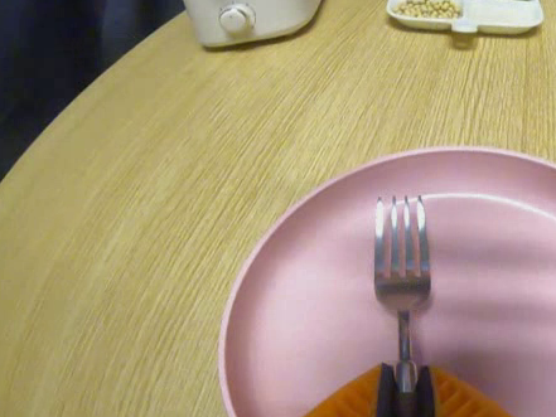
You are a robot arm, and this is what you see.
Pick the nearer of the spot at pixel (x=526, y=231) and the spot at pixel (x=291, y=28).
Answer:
Should be the spot at pixel (x=526, y=231).
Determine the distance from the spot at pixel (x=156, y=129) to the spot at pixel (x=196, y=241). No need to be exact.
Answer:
Best guess: 15 centimetres.
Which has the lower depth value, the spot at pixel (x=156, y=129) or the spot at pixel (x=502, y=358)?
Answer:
Going with the spot at pixel (x=502, y=358).
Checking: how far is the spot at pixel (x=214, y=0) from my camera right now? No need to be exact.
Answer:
36 centimetres from the camera.
